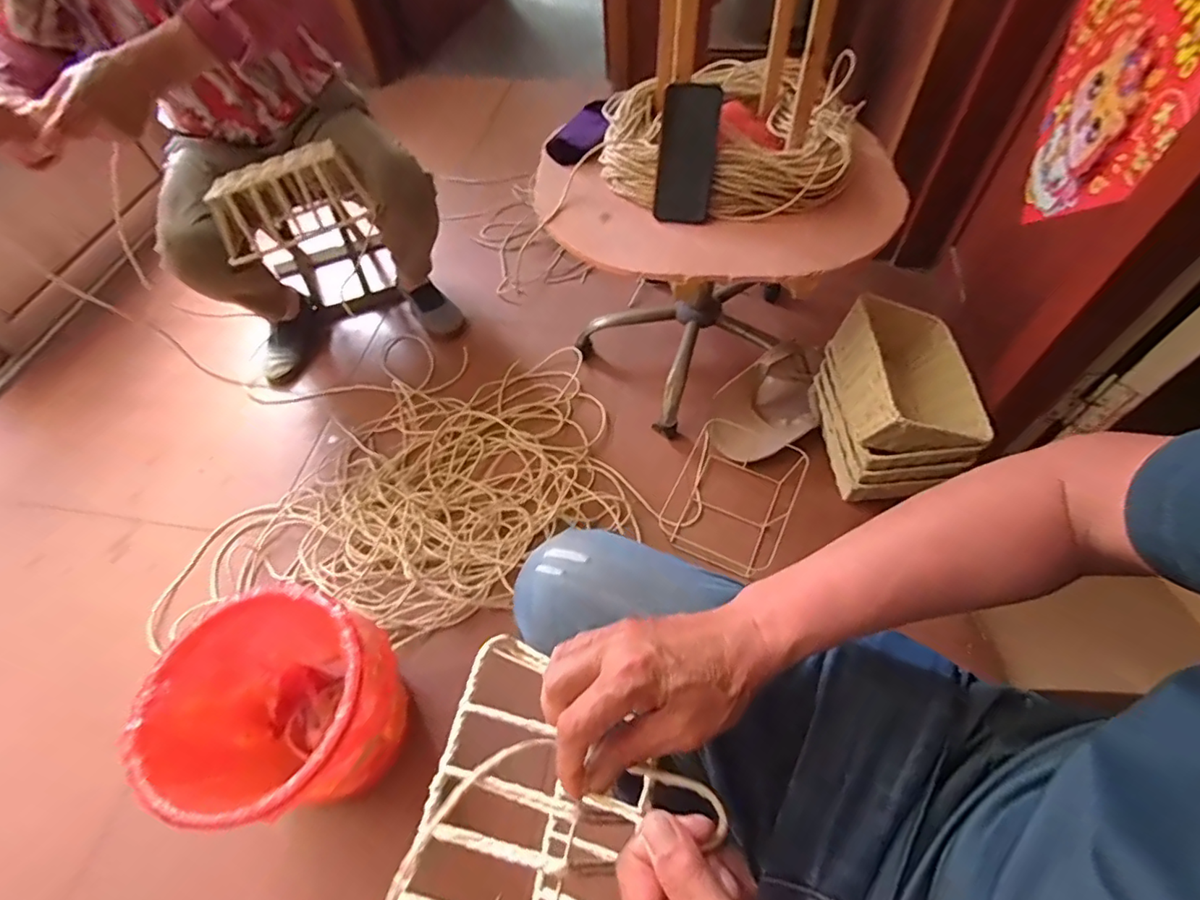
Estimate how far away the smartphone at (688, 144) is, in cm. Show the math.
Edges: (695, 83), (679, 223)
Real span parallel to the image plane ≈ 18.9 cm
Span in pixels = √((695 − 679)² + (223 − 83)²) = 141 px
Focal length ≈ 550 px
Depth = focal length × real span ÷ span in pixels = 550 × 18.9 ÷ 141 = 73.7 cm
